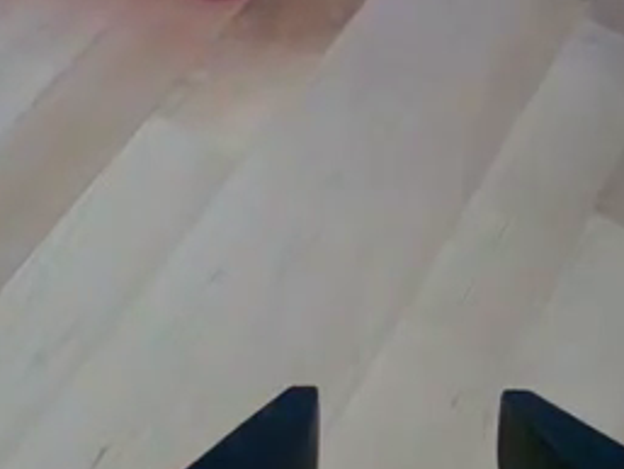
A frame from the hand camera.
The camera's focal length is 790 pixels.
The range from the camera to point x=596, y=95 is 36 cm.
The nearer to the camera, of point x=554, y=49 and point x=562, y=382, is point x=562, y=382.
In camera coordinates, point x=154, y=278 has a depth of 32 cm.
